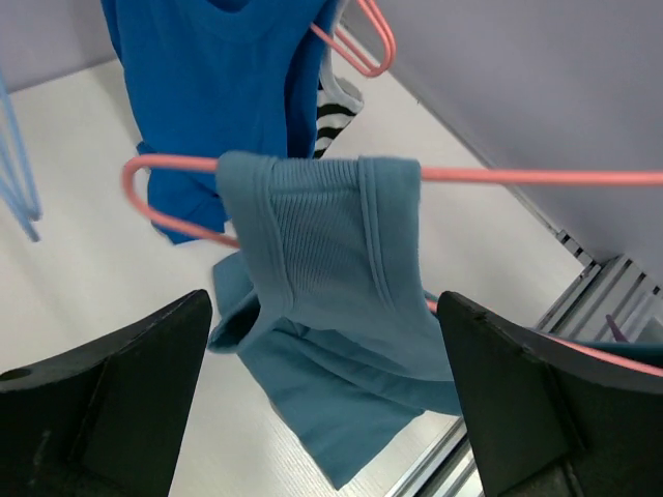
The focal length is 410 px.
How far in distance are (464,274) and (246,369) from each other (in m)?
0.333

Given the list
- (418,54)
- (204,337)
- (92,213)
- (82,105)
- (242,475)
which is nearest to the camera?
(204,337)

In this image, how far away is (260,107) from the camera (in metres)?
0.379

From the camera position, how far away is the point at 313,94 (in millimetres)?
350

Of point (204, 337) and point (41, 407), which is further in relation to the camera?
point (204, 337)

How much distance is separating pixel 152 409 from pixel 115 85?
0.630m

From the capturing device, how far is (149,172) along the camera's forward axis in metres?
0.542

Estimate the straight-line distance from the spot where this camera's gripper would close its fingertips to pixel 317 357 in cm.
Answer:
33.6

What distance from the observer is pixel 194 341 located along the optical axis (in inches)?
5.33

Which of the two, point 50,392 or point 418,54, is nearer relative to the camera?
point 50,392

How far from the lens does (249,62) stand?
35.2 cm

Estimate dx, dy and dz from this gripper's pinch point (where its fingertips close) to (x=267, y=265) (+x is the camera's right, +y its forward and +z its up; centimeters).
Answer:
(-2.7, 3.3, 1.3)

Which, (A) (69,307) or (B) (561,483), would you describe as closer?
(B) (561,483)

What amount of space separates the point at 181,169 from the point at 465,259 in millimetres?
411

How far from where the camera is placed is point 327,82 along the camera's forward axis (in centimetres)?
35.7

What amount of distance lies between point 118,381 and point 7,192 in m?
0.539

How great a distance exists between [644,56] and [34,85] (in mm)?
825

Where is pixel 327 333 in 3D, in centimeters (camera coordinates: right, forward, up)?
(-0.6, 46.7, -9.4)

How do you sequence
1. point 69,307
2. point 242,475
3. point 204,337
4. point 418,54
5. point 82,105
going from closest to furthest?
point 204,337, point 242,475, point 69,307, point 82,105, point 418,54

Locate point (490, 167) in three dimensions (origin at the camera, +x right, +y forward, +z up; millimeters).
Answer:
(281, 719, 152)

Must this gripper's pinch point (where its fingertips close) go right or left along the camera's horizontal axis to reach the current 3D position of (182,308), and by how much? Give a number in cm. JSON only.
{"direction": "left", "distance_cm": 4.5}

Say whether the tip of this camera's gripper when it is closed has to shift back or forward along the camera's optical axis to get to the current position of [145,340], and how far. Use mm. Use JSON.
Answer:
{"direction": "back", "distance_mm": 50}

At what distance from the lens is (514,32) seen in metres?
0.619

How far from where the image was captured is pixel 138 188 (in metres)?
0.530

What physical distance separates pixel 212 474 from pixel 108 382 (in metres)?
0.393

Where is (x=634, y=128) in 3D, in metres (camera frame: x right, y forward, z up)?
(0.429, 0.568, 0.176)

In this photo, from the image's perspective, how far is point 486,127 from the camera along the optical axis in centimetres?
73.9
